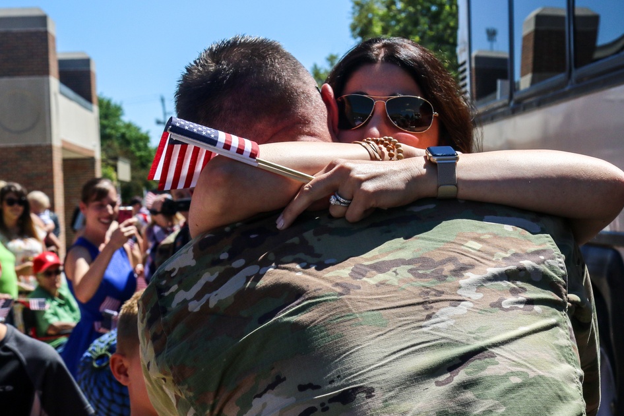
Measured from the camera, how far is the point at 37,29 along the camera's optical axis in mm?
17424

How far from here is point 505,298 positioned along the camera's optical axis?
1.22 metres

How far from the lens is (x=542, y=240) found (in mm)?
1346

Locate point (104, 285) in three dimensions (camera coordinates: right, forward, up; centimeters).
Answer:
(-148, 458, -55)

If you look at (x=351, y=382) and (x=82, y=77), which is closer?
(x=351, y=382)

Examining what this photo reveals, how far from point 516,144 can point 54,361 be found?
3.76 meters

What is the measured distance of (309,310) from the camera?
1201mm

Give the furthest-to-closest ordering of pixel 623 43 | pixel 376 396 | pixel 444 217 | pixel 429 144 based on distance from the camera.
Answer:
pixel 623 43 → pixel 429 144 → pixel 444 217 → pixel 376 396

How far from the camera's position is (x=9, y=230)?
7.25 metres

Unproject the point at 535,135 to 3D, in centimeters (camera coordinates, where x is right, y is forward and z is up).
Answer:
(167, 478, 54)

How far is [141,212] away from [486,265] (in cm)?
1195

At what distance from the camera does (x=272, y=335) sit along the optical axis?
3.96 feet

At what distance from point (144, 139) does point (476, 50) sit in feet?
227

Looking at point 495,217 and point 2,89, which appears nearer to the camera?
point 495,217

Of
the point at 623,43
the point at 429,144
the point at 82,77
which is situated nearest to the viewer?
the point at 429,144

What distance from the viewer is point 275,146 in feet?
4.77

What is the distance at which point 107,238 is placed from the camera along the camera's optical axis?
5.21 metres

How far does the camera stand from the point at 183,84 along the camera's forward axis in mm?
1674

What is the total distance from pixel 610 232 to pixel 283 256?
9.88ft

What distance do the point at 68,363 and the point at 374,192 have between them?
11.9ft

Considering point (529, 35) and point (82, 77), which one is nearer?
point (529, 35)

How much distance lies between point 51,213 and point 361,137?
11.5 meters

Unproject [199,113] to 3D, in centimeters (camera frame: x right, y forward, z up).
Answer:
(-29, 163, 24)
